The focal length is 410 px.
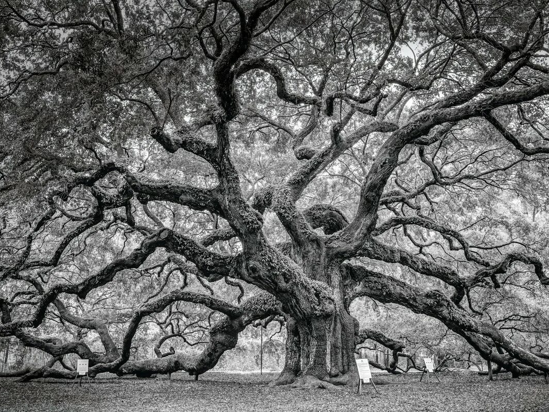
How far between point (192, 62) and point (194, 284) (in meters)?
9.82

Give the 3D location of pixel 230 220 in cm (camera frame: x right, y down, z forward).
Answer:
(-80, 27, 744)

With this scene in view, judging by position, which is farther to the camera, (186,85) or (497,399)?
(186,85)

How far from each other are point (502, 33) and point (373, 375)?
9.68 m

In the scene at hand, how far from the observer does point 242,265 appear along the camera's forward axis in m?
7.73

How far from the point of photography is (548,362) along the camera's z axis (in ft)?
31.4

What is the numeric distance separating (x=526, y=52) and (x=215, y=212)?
6.07 meters

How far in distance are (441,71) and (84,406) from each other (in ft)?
27.0

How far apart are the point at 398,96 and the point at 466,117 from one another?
4408 millimetres

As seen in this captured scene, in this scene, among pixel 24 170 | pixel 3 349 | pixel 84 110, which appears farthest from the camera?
pixel 3 349

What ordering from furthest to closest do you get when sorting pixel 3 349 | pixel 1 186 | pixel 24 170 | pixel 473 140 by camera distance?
pixel 3 349 > pixel 473 140 > pixel 1 186 > pixel 24 170

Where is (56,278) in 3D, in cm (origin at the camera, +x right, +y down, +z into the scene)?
(-772, 256, 1454)

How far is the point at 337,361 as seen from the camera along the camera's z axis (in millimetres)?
7944

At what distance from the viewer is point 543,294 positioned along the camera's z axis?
13250 millimetres

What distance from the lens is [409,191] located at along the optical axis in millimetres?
11020

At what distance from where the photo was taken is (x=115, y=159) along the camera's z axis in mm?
8128

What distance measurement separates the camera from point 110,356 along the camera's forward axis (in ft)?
34.8

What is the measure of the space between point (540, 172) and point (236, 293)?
421 inches

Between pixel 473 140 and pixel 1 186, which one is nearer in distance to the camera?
pixel 1 186

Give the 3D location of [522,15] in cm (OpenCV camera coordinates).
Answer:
(439, -337, 706)

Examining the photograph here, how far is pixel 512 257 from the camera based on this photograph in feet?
31.1

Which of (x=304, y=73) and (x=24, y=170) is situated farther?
(x=304, y=73)

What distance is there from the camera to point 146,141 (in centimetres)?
1084
